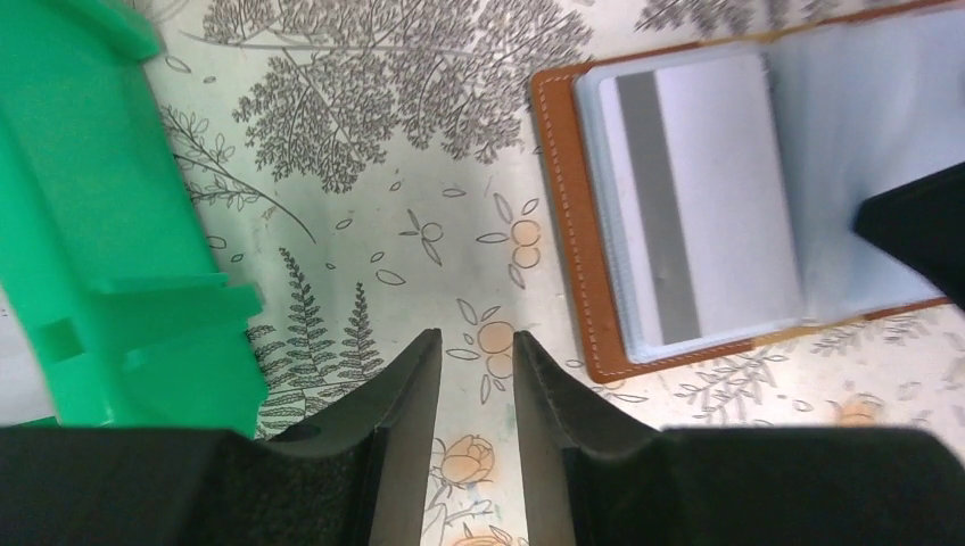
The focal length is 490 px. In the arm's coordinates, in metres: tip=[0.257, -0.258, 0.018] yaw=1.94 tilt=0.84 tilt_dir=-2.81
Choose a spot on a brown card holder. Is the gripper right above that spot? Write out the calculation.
Brown card holder: pixel (551, 85)
Where the gripper would land: (476, 331)
Offset right in the image ≈ 0.024 m
Offset up in the image ≈ 0.081 m
Image right, in the arm's axes = (cos(yaw), sin(yaw)) = (cos(1.94), sin(1.94)) = (-0.361, 0.933)
Image up, in the arm's axes = (-sin(yaw), cos(yaw)) = (-0.933, -0.361)
Move = offset right × image right + offset up × image up = 0.024 × (-0.361, 0.933) + 0.081 × (-0.933, -0.361) = (-0.084, -0.007) m
New position = tip + move = (0.257, -0.258) + (-0.084, -0.007) = (0.173, -0.265) m
Distance to move = √((-0.084)² + (-0.007)²) = 0.084 m
Lined up (within 0.02 m)? 0.084 ≥ 0.02, so no
